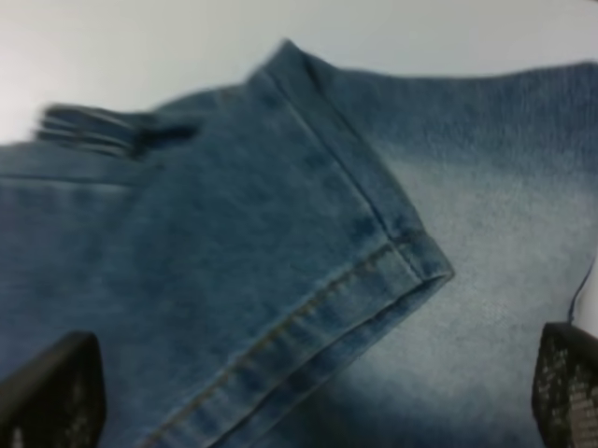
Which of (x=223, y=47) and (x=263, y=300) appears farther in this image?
(x=223, y=47)

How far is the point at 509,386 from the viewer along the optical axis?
209mm

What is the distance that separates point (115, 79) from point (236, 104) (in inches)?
2.86

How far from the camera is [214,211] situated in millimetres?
199

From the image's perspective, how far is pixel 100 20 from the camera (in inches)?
9.73

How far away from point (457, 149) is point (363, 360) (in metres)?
0.084

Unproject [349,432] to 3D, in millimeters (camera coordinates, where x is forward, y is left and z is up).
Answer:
(208, -18, -75)

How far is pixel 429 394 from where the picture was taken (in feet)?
0.675

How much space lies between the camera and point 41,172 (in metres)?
0.202

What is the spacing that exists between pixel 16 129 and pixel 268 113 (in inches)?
4.49

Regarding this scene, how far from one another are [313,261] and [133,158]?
7.6 centimetres

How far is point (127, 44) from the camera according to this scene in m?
0.248

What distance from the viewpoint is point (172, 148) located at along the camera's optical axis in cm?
21.0

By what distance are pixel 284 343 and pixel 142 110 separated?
4.76 inches

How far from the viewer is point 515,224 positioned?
0.681 ft

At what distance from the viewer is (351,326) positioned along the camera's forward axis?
199 millimetres

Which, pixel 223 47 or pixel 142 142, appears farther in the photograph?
pixel 223 47

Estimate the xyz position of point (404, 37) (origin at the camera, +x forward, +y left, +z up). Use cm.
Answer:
(25.5, -4.6, 8.4)

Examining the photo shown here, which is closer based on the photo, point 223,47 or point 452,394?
point 452,394

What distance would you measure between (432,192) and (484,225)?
22mm

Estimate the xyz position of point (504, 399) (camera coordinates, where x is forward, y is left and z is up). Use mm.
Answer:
(209, -74, -63)
